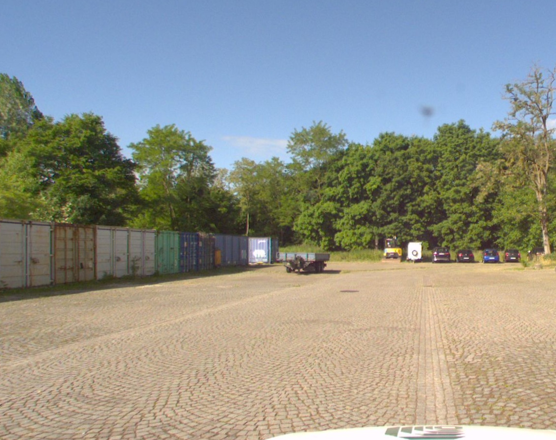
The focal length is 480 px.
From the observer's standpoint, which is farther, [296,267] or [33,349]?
[296,267]

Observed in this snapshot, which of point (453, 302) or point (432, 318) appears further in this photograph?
point (453, 302)

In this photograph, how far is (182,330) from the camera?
10.3 m

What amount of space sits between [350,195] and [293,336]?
56605 mm

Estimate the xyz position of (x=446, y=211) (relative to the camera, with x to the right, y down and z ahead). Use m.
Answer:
(23.11, -1.37, 62.53)

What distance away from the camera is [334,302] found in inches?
554

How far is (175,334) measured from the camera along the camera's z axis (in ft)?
31.7

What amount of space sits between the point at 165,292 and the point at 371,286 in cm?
788

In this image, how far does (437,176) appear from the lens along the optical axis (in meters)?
60.0

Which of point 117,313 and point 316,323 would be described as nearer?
point 316,323

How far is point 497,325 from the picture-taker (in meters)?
8.38

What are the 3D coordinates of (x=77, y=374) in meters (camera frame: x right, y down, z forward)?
(-2.34, 1.90, 6.75)

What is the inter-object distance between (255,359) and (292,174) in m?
64.0

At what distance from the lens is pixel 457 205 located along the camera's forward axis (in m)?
57.3

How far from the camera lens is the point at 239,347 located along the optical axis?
7.81 m

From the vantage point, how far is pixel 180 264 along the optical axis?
31.3 m

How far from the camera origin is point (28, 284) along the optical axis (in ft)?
67.8

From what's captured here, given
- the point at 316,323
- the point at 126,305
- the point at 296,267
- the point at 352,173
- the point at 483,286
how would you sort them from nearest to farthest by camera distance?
the point at 316,323 → the point at 126,305 → the point at 483,286 → the point at 296,267 → the point at 352,173

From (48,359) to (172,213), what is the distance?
54.3m

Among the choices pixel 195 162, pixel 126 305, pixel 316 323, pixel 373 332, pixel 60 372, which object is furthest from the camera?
pixel 195 162

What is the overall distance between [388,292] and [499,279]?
7986mm

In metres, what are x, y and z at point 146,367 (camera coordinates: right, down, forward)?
(-1.59, 1.90, 6.83)

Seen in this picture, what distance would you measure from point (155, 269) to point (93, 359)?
2116 cm
